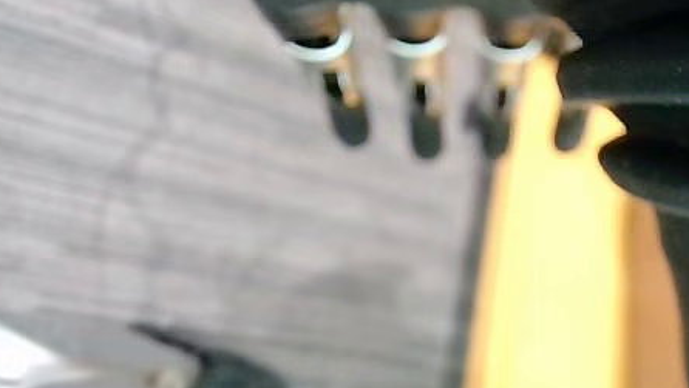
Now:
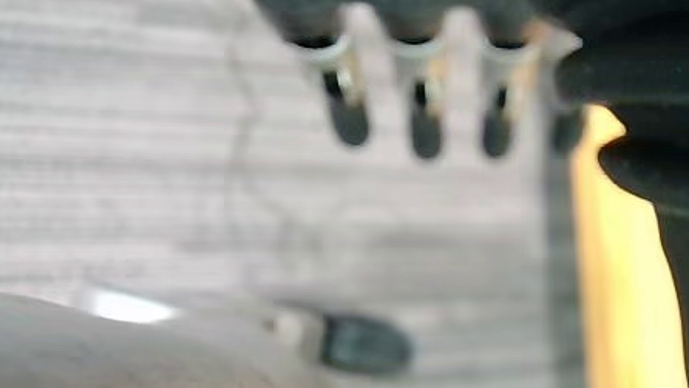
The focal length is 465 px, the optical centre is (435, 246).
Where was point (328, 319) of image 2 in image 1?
[204, 358]
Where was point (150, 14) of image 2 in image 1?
[84, 12]
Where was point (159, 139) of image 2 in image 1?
[59, 138]
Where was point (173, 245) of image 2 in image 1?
[44, 251]
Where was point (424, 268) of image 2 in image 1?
[319, 319]
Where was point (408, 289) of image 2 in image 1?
[298, 339]
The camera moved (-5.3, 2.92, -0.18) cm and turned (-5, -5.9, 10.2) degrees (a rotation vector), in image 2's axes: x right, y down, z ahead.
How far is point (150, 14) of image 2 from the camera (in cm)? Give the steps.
Same point in image 1: (84, 12)
Lens distortion: small
With the camera's turn undone = (84, 12) rotated by (5, 5.9, -10.2) degrees = (104, 40)
Shift in x = 104 - 150 = -46 px
Pixels from centre = 104 - 435 = -331 px
Depth = (focal length · move right - pixels from centre · move ahead) / shift = (465 · (-5.3) - (-331) · (-0.18)) / (-46) = (-2464.5 - 59.58) / (-46) = -2524.08 / (-46) = 54.9 cm
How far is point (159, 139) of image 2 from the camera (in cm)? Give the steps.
Same point in image 1: (59, 138)
Lens distortion: small
With the camera's turn undone = (59, 138) rotated by (5, 5.9, -10.2) degrees = (111, 165)
Shift in x = 111 - 159 = -48 px
Pixels from centre = 111 - 435 = -324 px
Depth = (focal length · move right - pixels from centre · move ahead) / shift = (465 · (-5.3) - (-324) · (-0.18)) / (-48) = (-2464.5 - 58.32) / (-48) = -2522.82 / (-48) = 52.6 cm
